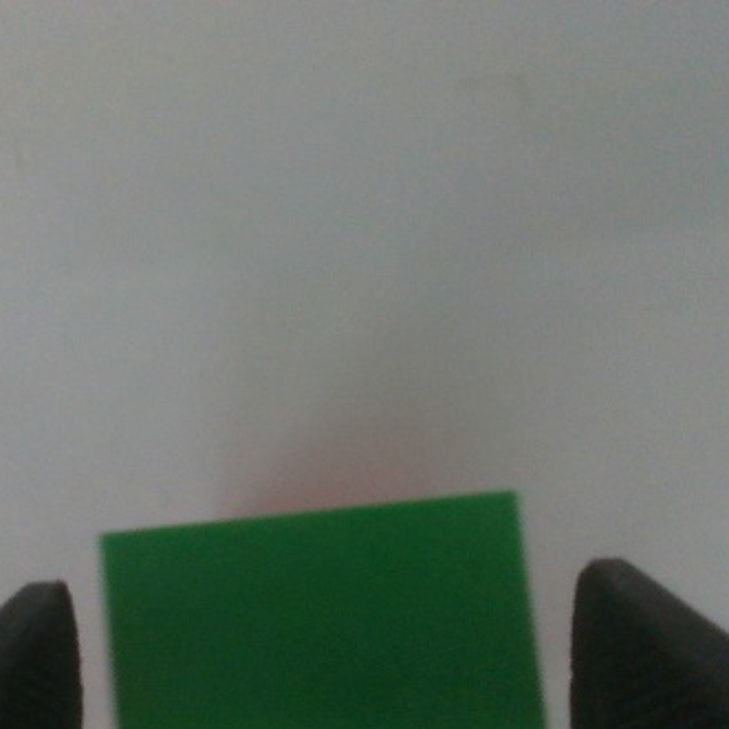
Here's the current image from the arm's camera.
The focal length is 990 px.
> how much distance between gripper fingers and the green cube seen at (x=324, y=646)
Roughly 0.2 inches.
